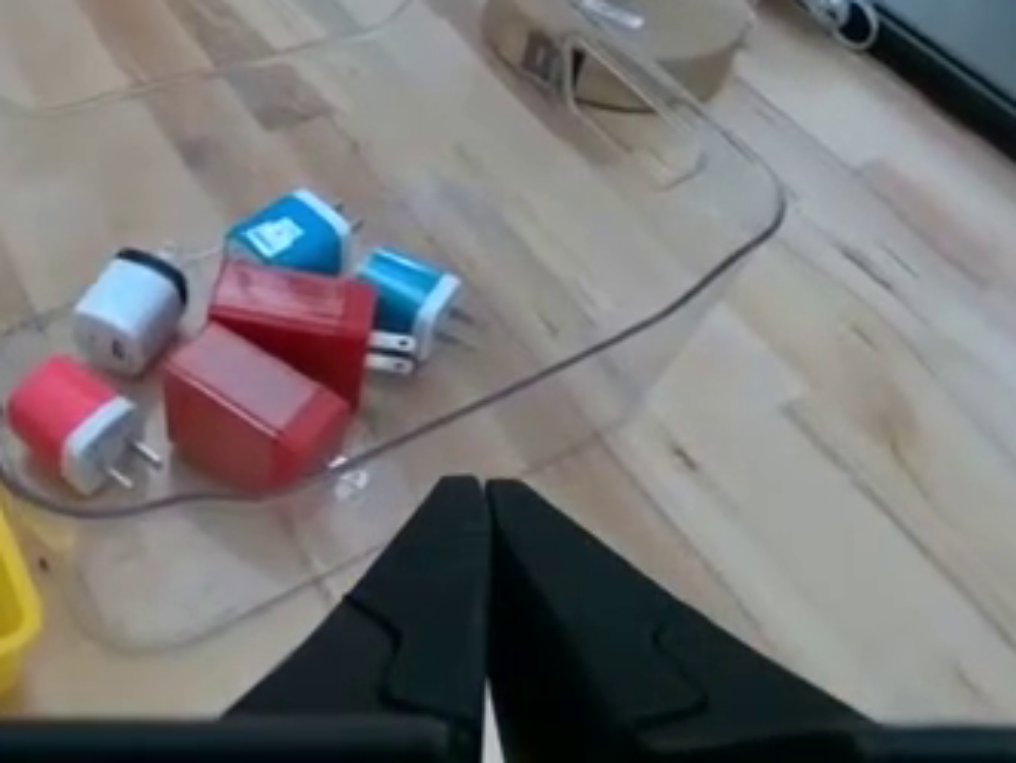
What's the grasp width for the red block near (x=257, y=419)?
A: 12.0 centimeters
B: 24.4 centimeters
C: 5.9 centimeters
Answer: C
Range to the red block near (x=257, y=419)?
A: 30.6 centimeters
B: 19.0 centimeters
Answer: A
